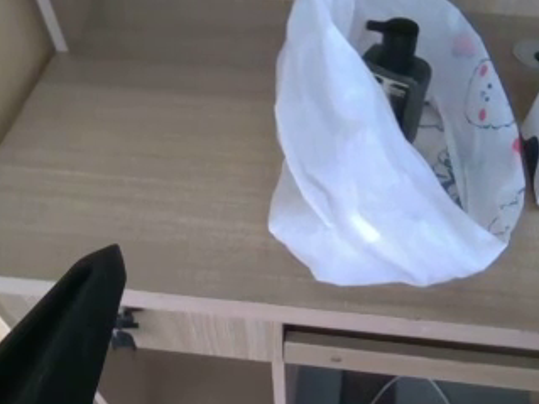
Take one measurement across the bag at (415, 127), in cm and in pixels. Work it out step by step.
Real span ≈ 21.3 cm
Endpoints: (277, 127), (516, 127)
Apparent span = 516 - 277 = 239 px
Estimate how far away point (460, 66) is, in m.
0.54
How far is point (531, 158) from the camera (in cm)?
51.9
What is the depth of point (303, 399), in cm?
110.7
